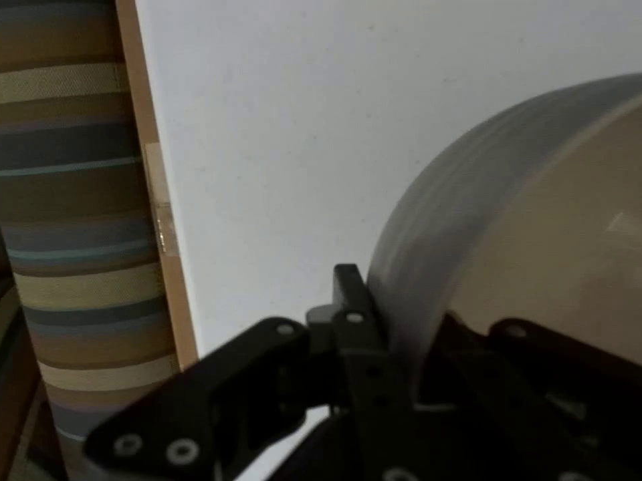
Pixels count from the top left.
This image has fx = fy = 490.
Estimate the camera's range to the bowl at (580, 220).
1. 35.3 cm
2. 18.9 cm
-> 2.
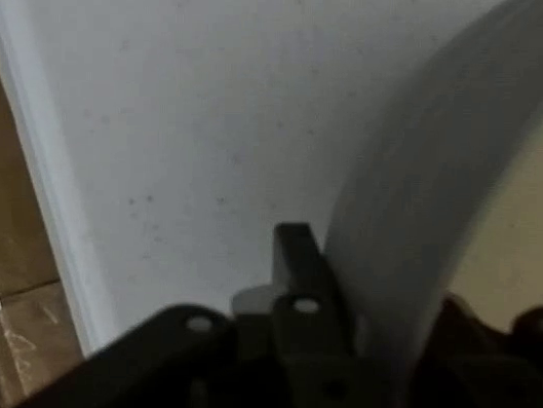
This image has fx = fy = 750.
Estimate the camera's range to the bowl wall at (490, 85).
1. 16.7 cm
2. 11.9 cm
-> 2.
